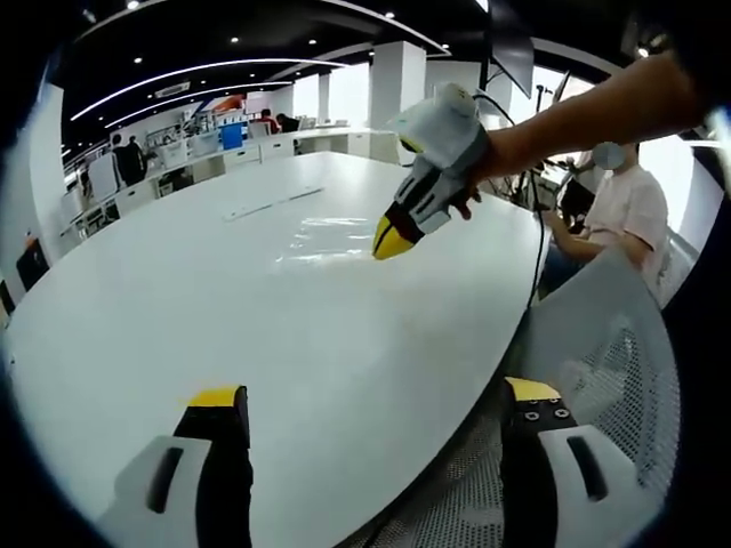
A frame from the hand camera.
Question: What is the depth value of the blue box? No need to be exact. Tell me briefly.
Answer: From the lens, the blue box is about 187 cm away.

